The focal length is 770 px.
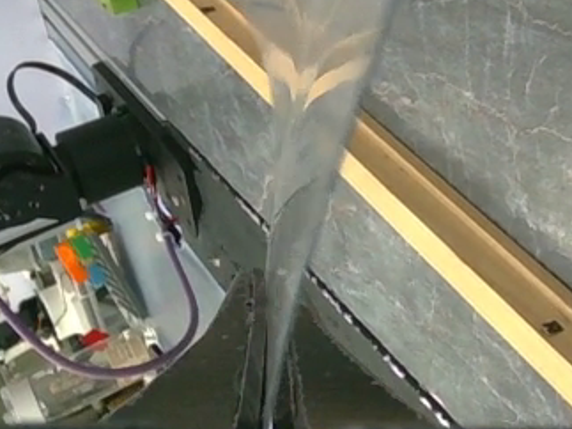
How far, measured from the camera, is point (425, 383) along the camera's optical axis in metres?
0.341

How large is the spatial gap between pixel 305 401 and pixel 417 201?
0.191m

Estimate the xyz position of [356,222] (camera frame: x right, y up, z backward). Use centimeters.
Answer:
(3.1, -0.3, -33.7)

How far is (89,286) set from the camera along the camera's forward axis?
1.049 meters

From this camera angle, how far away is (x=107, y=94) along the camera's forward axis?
646 mm

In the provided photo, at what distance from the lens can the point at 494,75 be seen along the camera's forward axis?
0.720ft

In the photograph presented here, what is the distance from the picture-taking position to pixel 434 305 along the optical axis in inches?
12.07

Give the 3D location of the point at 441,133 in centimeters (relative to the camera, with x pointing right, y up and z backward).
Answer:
(5.2, 2.7, -25.4)

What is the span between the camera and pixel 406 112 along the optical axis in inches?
10.56

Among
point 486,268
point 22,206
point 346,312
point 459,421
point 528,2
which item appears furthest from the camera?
point 22,206

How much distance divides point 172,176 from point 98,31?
16.4 cm

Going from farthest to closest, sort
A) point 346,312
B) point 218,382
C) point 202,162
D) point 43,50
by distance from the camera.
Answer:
point 43,50
point 202,162
point 346,312
point 218,382

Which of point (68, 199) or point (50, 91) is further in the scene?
point (50, 91)

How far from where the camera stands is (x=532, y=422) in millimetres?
275

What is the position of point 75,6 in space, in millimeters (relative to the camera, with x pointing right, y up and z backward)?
(-186, 184, -670)

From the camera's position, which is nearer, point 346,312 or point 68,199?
point 346,312

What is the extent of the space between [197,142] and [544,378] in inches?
12.03

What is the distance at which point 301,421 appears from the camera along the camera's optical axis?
0.078 metres

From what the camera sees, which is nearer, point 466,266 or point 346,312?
point 466,266

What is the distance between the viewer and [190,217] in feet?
1.838

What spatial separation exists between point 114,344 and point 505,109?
892 mm

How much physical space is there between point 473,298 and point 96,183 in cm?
38.9

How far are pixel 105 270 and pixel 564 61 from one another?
877 mm
